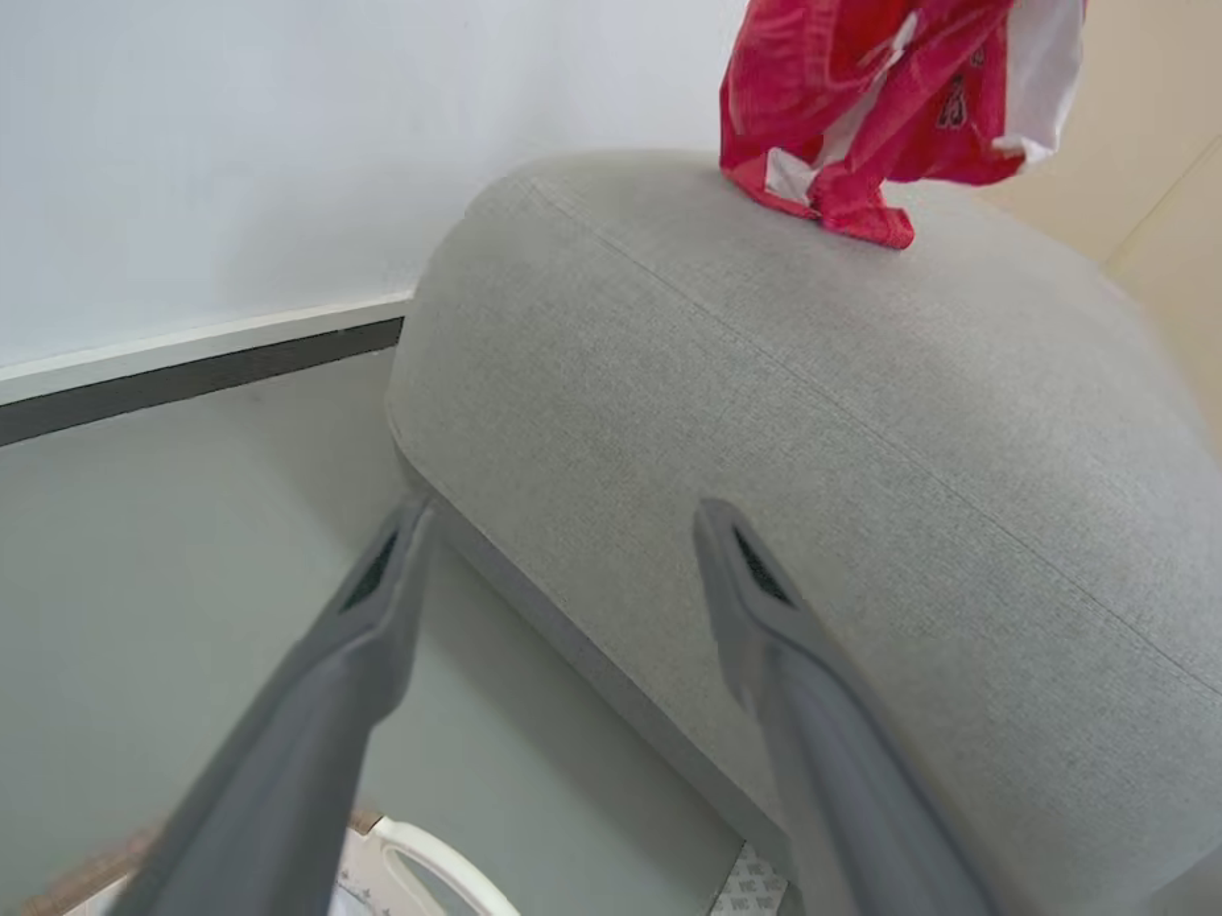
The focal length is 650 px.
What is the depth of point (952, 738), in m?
0.308
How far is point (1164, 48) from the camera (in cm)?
110.9
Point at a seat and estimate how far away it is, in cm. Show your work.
Position in the image: (828, 401)
Edge pixels: (531, 166), (1218, 846)
Size in the image = sqrt((1218 - 531)^2 + (846 - 166)^2) = 967 px
Physical size ≈ 50.9 cm
Distance = focal length * physical size / size in the image = 650 * 50.9 / 967 = 34.2 cm
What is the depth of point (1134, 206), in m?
1.213
